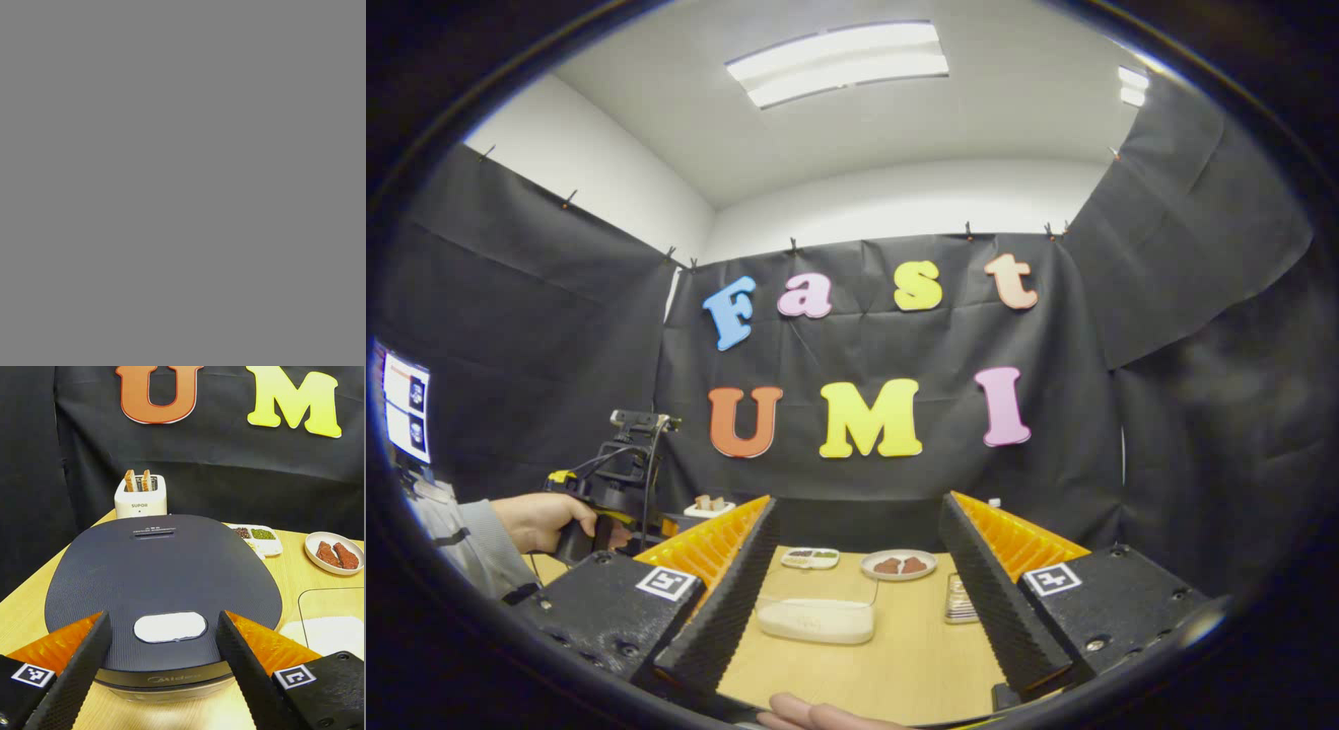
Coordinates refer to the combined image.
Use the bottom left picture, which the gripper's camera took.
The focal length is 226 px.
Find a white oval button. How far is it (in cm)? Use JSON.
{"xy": [171, 627], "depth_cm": 13.9}
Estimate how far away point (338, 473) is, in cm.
57.6
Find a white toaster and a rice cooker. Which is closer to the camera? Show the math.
White toaster: at (141, 496), depth ≈ 46.6 cm
Rice cooker: at (164, 586), depth ≈ 17.4 cm
Comparison: 17.4 < 46.6
Closer: rice cooker
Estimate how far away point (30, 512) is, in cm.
71.5
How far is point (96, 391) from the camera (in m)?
0.61
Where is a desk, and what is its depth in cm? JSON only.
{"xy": [19, 617], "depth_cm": 31.6}
